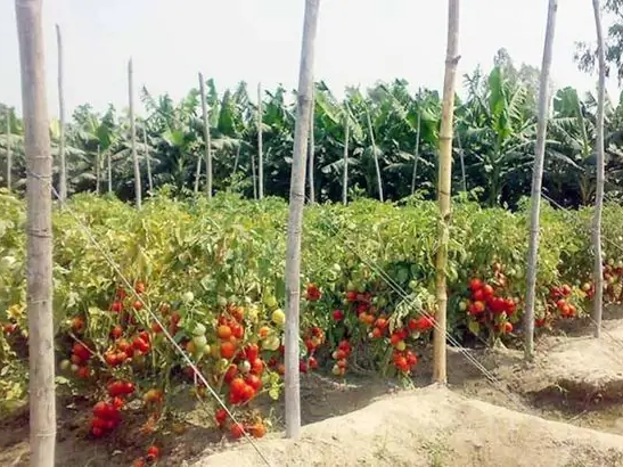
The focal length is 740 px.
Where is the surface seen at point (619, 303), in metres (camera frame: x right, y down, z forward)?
(3.89, 0.89, 9.27)

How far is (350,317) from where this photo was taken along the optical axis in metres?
5.94

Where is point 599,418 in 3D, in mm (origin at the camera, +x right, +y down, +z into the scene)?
(2273, 1460, 5786)

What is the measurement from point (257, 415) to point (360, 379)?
1.80 m

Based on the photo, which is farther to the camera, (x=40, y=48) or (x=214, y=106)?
(x=214, y=106)

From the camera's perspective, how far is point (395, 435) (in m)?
4.38

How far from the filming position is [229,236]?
4.18 meters

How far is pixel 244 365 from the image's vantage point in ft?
13.7

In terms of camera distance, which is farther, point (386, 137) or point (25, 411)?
point (386, 137)

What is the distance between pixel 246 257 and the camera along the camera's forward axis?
423 centimetres

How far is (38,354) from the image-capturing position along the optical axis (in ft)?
8.54

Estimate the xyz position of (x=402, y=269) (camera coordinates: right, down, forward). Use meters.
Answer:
(0.70, 0.27, 5.64)

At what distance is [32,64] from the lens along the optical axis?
2529 millimetres

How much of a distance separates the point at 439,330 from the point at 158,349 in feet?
6.68

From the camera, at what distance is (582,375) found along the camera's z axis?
6084 millimetres

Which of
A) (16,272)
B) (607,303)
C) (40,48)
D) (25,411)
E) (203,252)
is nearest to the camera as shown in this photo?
(40,48)

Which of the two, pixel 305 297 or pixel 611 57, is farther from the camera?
pixel 611 57

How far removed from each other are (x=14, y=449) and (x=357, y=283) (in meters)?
2.64

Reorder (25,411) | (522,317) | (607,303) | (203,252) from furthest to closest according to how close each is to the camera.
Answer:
(607,303) > (522,317) > (25,411) > (203,252)

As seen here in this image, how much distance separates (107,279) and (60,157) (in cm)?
888

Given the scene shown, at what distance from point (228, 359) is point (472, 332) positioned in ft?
10.1

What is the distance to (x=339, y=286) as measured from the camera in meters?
5.97

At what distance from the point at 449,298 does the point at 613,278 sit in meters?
3.38
